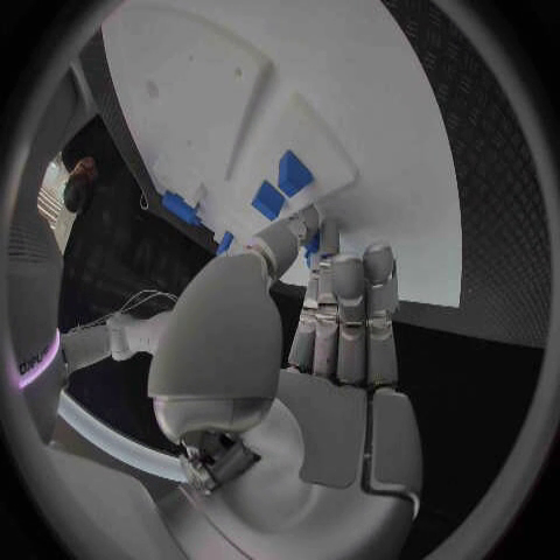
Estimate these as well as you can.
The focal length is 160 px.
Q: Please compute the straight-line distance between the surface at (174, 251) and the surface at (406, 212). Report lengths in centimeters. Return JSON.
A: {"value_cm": 153.4}
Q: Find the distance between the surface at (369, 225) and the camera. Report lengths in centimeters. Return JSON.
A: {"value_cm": 11.2}
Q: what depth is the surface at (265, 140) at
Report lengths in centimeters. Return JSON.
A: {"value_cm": 8.5}
